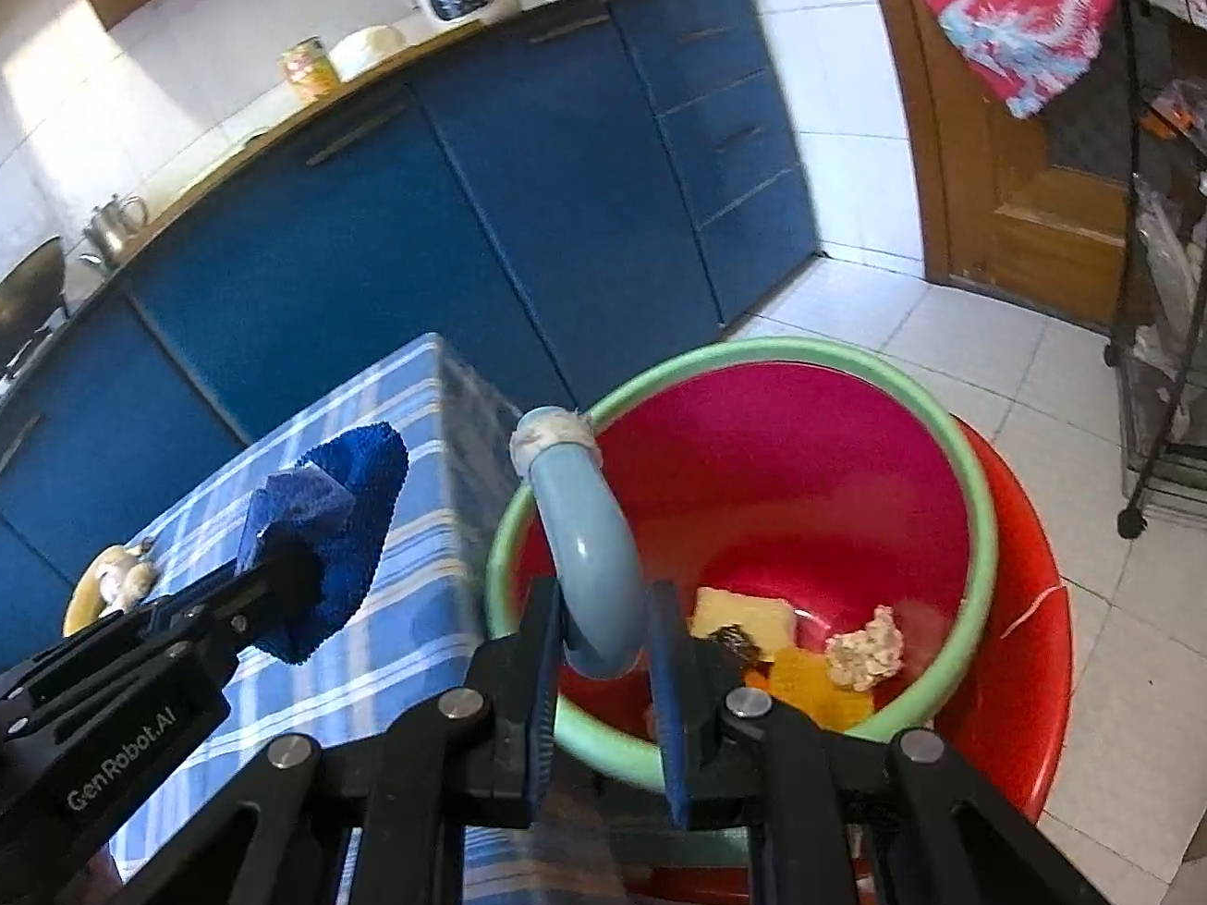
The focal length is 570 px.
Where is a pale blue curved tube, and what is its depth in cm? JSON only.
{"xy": [590, 540], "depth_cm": 11.9}
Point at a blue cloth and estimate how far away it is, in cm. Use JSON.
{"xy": [333, 502], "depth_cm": 16.3}
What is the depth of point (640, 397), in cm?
34.1
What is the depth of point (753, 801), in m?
0.064
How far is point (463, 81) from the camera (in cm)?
66.9
